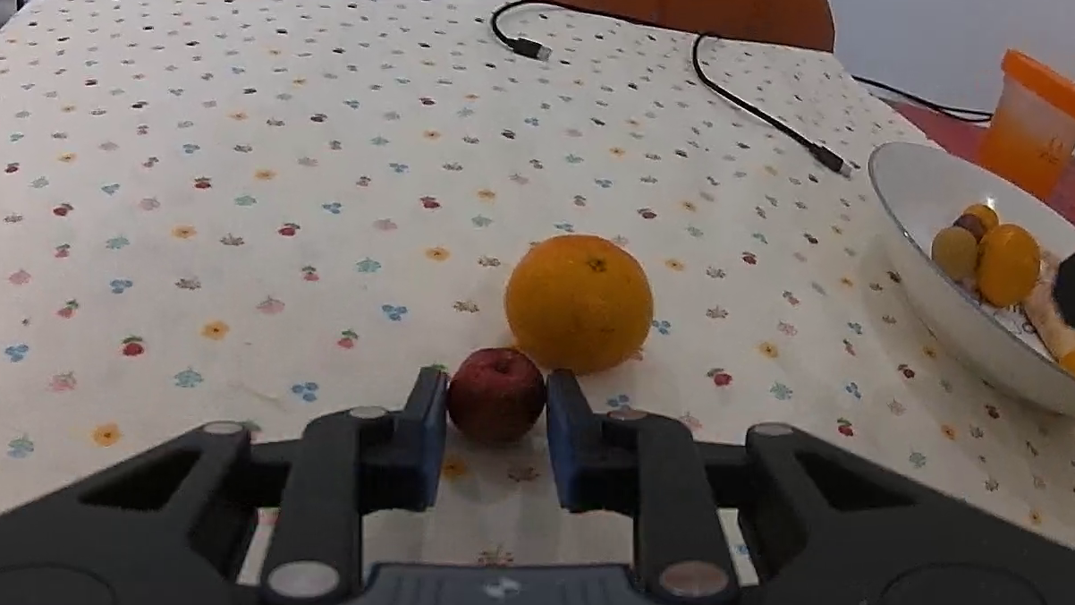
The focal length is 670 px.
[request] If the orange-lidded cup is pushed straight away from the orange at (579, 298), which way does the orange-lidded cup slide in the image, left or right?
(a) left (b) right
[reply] (b)
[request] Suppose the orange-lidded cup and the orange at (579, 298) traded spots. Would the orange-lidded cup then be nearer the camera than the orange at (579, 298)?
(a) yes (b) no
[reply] (a)
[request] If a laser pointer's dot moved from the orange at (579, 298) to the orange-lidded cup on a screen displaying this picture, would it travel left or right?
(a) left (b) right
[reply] (b)
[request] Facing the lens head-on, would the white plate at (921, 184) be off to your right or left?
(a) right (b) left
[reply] (b)
